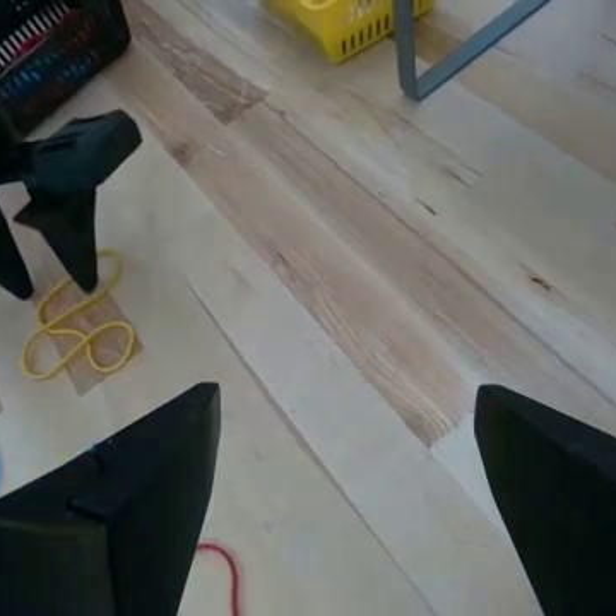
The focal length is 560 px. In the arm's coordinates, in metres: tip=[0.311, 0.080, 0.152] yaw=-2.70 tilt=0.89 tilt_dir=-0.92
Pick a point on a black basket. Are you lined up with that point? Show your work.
Black basket: at (43, 41)
Spot straight below the gripper: (413, 523)
Offset right in the picture ~ -0.232 m
Offset up in the picture ~ 0.332 m
Picture right, in the arm's axes = (cos(yaw), sin(yaw)) = (cos(-2.70), sin(-2.70)) = (-0.904, -0.427)
Picture up, in the arm's axes = (-sin(yaw), cos(yaw)) = (0.427, -0.904)
Move = offset right * picture right + offset up * picture up = -0.232 * (-0.904, -0.427) + 0.332 * (0.427, -0.904) = (0.351, -0.201) m
Goal = tip + move = (0.311, 0.080) + (0.351, -0.201) = (0.662, -0.121) m
Distance to move = sqrt(0.351**2 + (-0.201)**2) = 0.404 m
Lined up (within 0.02 m)? 0.404 >= 0.02, so no
